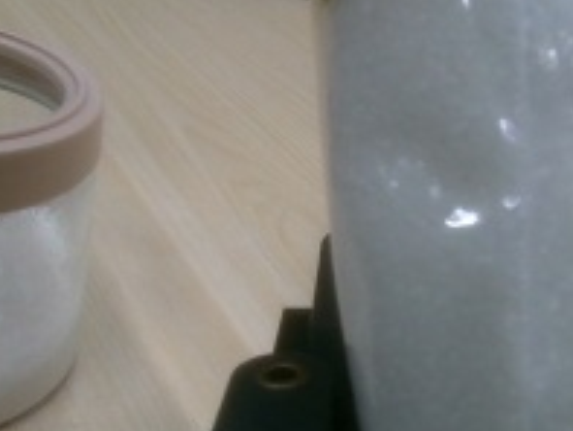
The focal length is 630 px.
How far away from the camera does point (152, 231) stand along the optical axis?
0.944 feet

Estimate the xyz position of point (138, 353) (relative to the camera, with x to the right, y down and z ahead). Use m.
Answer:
(-0.050, 0.048, 0.225)

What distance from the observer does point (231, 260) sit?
0.929 ft

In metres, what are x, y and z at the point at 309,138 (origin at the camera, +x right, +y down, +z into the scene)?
(0.016, -0.050, 0.410)

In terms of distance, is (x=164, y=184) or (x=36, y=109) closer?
(x=36, y=109)

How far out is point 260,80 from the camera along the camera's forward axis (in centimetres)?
46.9

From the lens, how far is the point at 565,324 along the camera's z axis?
56 millimetres

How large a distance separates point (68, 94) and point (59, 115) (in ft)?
0.056

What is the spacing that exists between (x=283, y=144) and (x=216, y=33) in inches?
7.06

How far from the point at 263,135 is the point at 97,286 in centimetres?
17.4

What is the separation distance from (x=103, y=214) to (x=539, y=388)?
0.256 meters

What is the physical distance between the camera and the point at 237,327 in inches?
9.75

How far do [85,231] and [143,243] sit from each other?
0.301 feet

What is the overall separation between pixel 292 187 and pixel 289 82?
0.157 m

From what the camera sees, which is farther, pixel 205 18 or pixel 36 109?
pixel 205 18

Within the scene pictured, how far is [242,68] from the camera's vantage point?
0.478 metres

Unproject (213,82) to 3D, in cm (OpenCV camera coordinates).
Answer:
(-4.8, -9.0, 44.3)

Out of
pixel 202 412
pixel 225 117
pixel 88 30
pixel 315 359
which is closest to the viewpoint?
pixel 315 359

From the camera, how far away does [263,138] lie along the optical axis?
0.393 m

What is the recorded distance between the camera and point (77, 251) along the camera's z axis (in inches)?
7.25

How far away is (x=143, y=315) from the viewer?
0.241 meters

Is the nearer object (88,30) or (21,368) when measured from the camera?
(21,368)

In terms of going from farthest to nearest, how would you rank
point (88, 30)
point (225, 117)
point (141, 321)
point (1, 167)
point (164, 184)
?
point (88, 30)
point (225, 117)
point (164, 184)
point (141, 321)
point (1, 167)
